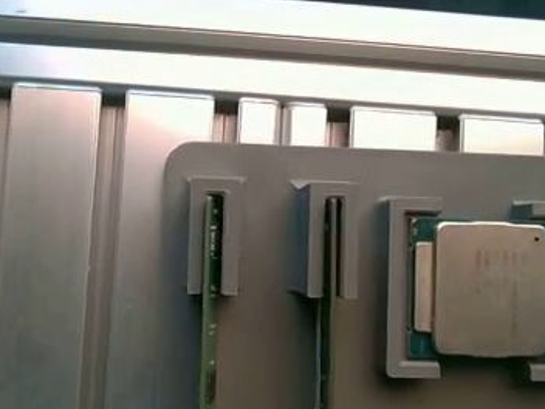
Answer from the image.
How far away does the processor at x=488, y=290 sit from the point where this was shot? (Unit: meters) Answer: 0.201 m
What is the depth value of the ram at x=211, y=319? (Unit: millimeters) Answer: 188 mm
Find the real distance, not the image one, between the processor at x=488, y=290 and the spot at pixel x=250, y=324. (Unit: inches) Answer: 3.0 in
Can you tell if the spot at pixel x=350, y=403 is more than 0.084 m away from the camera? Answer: yes
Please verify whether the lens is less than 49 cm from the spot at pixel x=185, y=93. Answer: yes
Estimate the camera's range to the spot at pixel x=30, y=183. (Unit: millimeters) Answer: 206 mm
